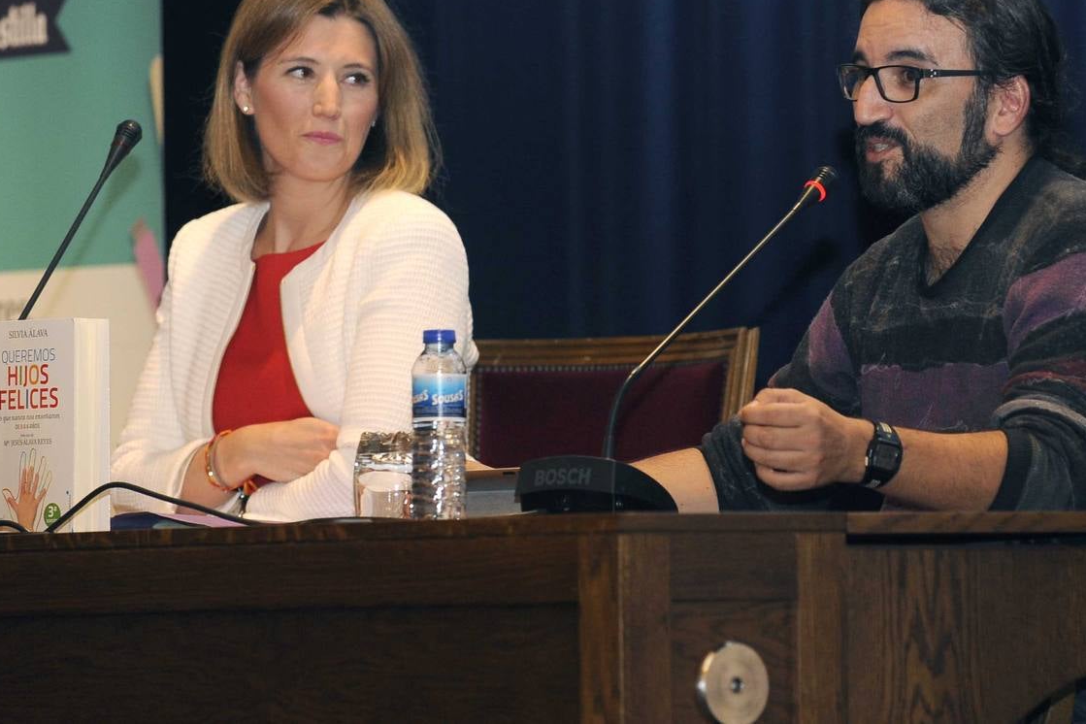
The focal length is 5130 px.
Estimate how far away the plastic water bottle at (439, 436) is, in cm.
513.5
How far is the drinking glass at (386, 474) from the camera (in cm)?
527.6
